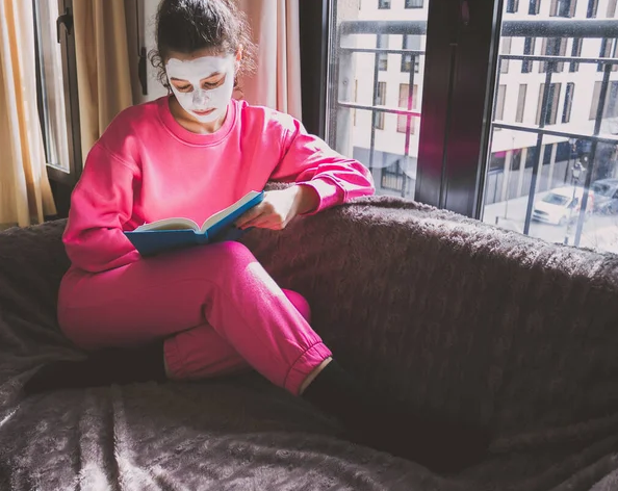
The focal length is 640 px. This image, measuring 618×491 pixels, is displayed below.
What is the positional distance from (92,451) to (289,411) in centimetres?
39

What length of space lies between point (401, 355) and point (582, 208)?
2.11 feet

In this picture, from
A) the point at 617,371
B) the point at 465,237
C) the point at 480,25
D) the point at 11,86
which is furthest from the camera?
the point at 11,86

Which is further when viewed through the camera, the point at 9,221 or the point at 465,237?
the point at 9,221

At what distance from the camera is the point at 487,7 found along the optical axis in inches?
60.9

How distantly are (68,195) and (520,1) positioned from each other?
2422 mm

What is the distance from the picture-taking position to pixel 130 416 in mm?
1228

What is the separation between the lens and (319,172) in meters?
1.56

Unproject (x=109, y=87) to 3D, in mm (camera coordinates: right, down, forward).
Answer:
(-825, -653, 2639)

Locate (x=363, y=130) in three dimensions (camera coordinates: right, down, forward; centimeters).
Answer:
(18, -38, 212)

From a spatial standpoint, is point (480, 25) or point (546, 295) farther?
point (480, 25)

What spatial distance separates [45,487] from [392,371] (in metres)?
0.70

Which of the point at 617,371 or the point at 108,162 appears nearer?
the point at 617,371

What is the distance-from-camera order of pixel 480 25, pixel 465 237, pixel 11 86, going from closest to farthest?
pixel 465 237, pixel 480 25, pixel 11 86

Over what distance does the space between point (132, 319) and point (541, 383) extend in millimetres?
815

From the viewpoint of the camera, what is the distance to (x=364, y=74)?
205 centimetres

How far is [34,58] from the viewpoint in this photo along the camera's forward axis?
10.1ft

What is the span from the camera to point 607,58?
145 centimetres

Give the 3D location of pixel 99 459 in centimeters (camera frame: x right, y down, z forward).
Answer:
(-36, 37, 110)

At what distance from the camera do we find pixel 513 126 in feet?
5.44

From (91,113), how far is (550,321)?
2277mm

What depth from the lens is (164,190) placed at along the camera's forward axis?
58.9 inches

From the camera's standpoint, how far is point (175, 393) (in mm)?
1315
